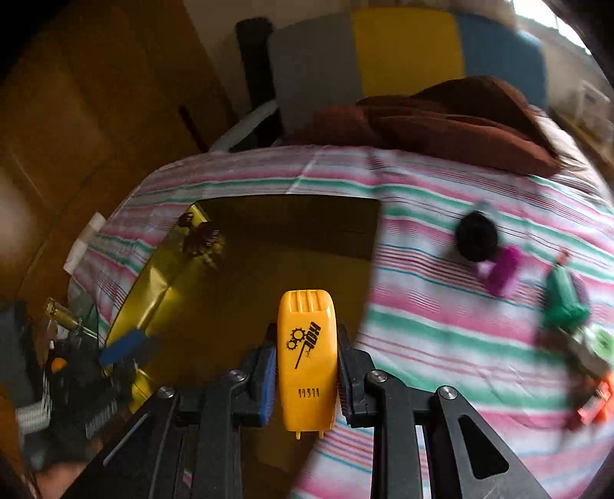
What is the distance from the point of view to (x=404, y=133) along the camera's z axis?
1.079 feet

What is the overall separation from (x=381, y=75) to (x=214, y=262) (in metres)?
0.84

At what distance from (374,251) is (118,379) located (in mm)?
261

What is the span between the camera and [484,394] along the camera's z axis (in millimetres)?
135

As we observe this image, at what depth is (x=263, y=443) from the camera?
0.16m

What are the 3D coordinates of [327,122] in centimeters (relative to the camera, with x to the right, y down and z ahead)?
(4.0, -26.9, 37.6)

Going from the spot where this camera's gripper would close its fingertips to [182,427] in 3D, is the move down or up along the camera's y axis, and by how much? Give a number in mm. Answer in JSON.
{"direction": "down", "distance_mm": 20}

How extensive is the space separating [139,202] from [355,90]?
837 millimetres

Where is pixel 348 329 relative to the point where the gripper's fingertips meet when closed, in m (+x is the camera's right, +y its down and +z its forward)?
(0.037, 0.018, 0.074)

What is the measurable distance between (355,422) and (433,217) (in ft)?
0.84

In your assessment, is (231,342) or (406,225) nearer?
(231,342)

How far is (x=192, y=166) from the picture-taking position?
56.5cm

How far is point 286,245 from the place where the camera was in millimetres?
280

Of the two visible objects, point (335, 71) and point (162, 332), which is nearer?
point (162, 332)

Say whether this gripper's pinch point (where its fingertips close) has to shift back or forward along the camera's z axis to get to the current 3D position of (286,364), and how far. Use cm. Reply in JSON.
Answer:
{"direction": "back", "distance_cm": 3.3}

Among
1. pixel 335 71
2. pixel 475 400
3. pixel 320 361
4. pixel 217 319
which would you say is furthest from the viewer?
pixel 335 71

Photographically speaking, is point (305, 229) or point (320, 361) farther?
point (305, 229)

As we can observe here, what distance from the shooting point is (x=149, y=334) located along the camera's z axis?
0.26 metres

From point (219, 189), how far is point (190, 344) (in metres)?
0.31

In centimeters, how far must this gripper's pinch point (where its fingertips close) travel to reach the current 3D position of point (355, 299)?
10.1

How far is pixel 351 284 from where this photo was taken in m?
0.23

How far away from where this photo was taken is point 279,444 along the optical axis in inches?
6.23

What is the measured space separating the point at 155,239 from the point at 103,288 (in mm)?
173

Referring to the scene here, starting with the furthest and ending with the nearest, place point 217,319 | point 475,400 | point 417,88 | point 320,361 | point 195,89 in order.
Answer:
point 195,89, point 417,88, point 217,319, point 475,400, point 320,361

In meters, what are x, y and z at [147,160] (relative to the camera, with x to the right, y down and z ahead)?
(-0.720, -0.492, 0.817)

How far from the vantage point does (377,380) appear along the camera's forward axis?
0.250 ft

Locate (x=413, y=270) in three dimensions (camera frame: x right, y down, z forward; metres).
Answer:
(0.107, 0.002, 0.218)
